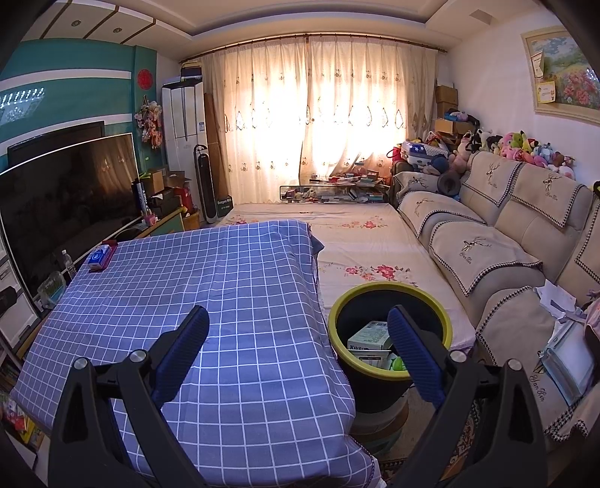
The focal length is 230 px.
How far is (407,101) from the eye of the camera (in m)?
2.223

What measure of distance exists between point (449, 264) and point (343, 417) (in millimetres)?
1183

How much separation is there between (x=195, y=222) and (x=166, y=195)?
1.585 ft

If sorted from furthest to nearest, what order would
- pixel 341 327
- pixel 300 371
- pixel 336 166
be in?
pixel 336 166, pixel 341 327, pixel 300 371

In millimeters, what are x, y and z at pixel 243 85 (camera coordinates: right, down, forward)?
(-686, -2030, 2347)

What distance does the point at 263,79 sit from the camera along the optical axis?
230.2 centimetres

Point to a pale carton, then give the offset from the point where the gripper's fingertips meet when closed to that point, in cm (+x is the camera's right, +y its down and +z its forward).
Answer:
[369, 333], offset (14.2, 13.9, 29.5)

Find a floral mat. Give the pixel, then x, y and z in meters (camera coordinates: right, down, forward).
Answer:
(360, 240), at (0.468, -0.043, 1.703)

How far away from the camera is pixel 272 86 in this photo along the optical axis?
2.345m

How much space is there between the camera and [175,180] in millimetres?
2164

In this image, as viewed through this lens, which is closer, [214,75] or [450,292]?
[450,292]

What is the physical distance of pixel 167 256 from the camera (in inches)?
20.41

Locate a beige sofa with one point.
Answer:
(505, 240)

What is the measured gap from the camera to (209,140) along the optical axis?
254.6 centimetres

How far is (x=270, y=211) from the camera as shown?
243.0 cm

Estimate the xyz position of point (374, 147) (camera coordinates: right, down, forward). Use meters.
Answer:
(0.953, -1.222, 2.578)

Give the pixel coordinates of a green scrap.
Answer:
(397, 363)

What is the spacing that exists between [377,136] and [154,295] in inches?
112.68

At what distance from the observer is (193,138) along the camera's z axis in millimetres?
2298

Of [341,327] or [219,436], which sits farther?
[341,327]

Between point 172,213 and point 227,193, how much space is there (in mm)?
1039
